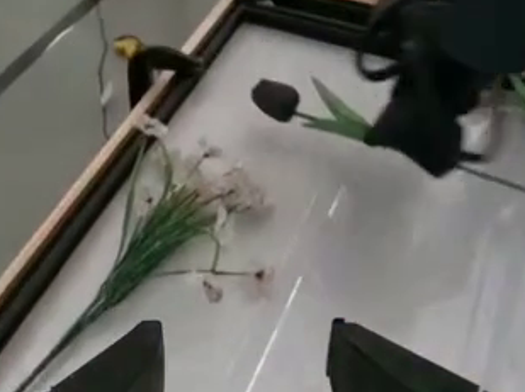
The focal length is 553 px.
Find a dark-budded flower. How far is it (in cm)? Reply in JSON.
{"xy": [276, 99], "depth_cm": 51.4}
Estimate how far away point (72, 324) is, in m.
0.423
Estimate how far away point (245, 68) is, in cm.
61.3
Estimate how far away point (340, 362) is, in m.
0.098
